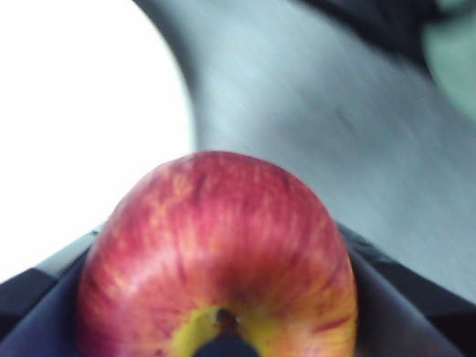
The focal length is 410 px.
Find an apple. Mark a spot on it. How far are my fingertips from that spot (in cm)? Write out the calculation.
Where the fingertips would meet: at (218, 230), depth ≈ 13.4 cm
Apple: at (218, 235), depth ≈ 8.2 cm
Ahead = object depth - fingertip depth = 8.2 - 13.4 = -5.2 cm
Right of the fingertips ≈ 0.0 cm
Down from the fingertips ≈ -0.9 cm
Total distance = √(ahead² + right² + down²) = √((-5.2)² + 0.0² + (-0.9)²) = 5.3 cm
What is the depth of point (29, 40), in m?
0.239
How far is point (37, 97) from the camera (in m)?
0.239
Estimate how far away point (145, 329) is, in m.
0.082
